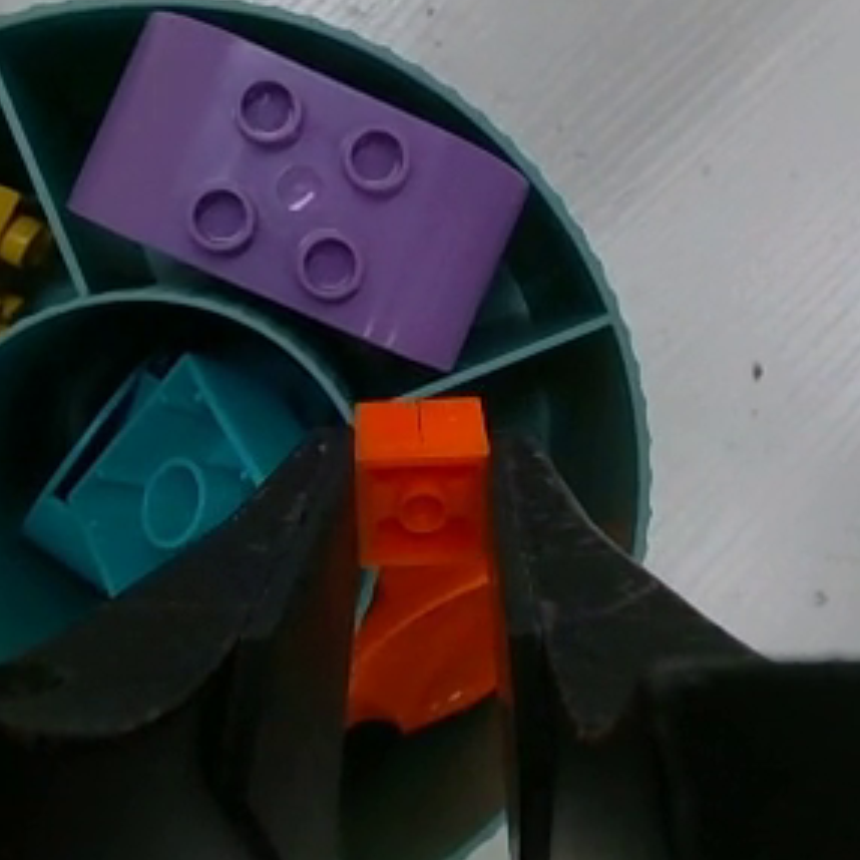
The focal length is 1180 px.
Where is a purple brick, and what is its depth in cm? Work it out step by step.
Pixel: (239, 163)
Opposite edges: (112, 106), (493, 272)
Size in pixels = sqrt((493 - 112)**2 + (272 - 106)**2) = 416 px
Physical size ~ 5.9 cm
Distance from the camera = focal length * physical size / size in pixels = 1180 * 5.9 / 416 = 16.7 cm
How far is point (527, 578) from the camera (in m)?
0.095
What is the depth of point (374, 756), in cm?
21.6
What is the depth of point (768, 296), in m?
0.283
